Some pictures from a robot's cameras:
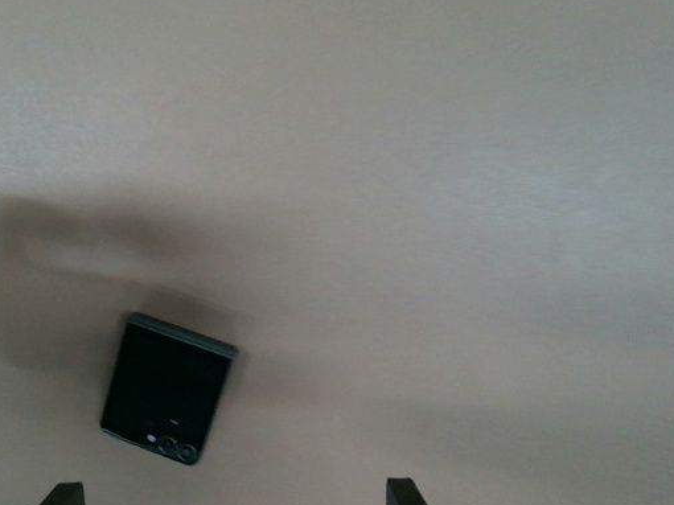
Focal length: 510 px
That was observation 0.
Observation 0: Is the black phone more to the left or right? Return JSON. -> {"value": "left"}
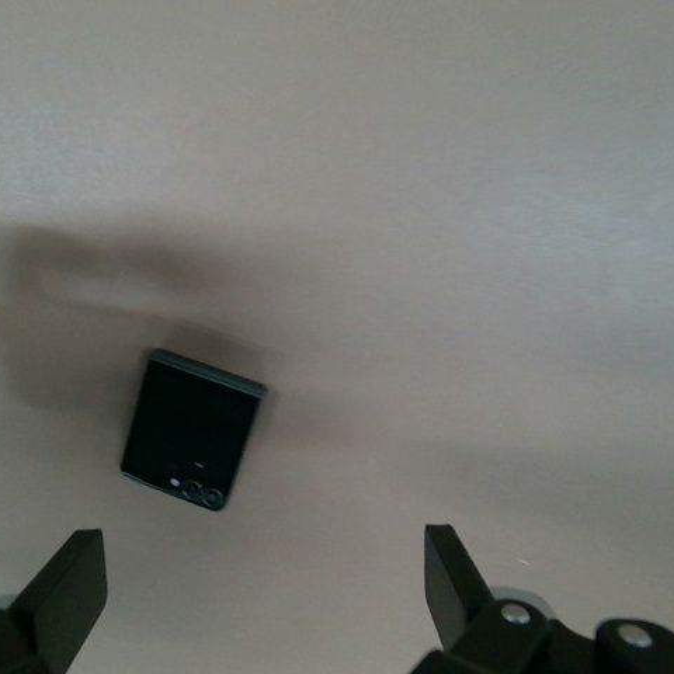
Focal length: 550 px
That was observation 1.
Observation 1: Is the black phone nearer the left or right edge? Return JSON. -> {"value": "left"}
